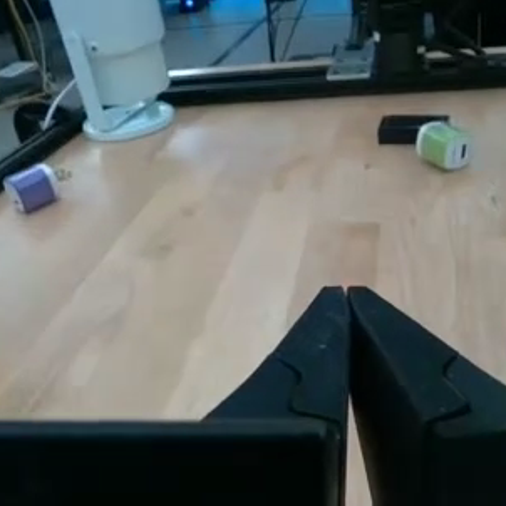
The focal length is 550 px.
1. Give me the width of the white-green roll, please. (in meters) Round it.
0.04
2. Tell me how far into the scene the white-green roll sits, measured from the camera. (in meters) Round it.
0.42
